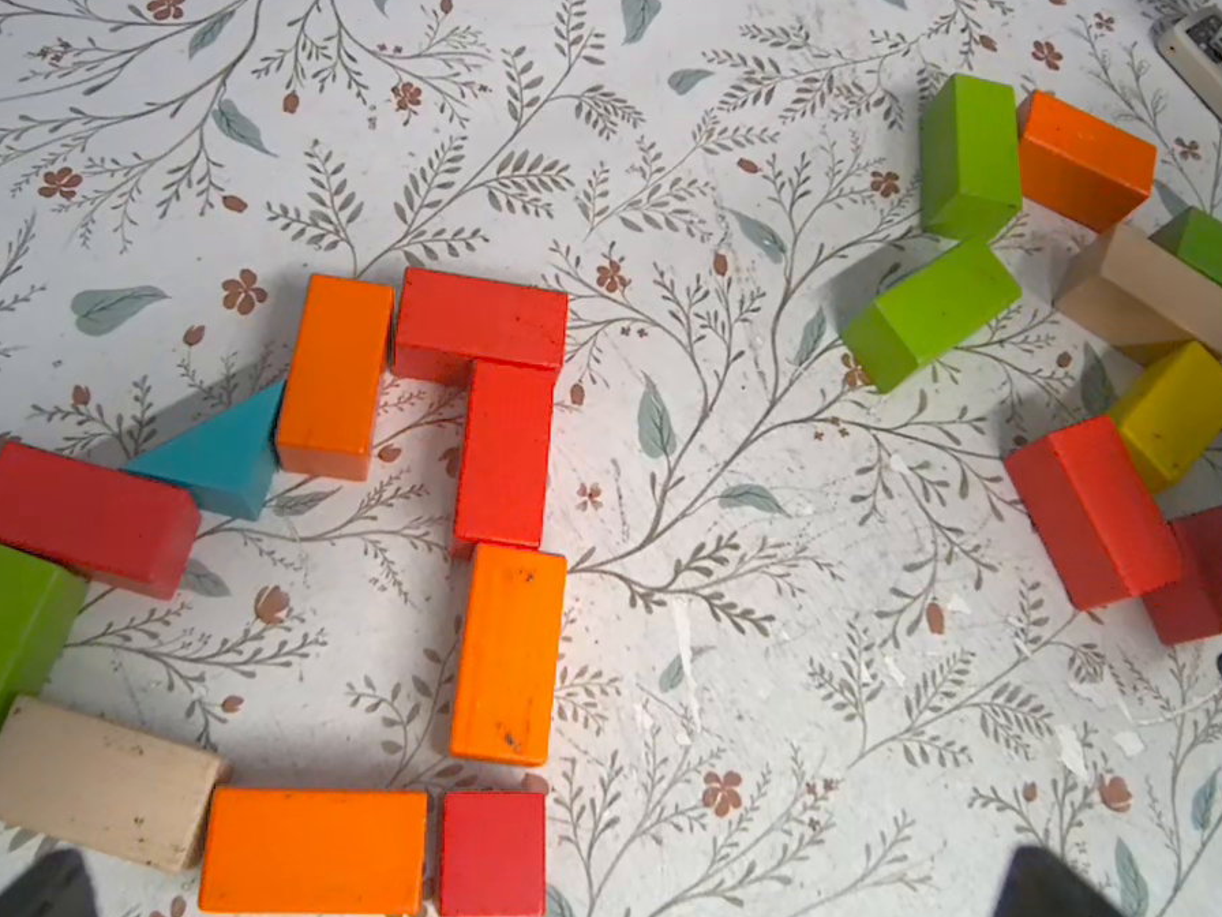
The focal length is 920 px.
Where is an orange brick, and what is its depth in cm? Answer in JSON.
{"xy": [329, 411], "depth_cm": 30.0}
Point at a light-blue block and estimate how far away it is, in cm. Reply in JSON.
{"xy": [220, 461], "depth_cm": 28.9}
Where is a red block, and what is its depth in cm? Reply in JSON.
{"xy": [74, 513], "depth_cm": 27.7}
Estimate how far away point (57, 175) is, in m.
0.349
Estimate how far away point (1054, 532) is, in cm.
34.9
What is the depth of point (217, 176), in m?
0.359
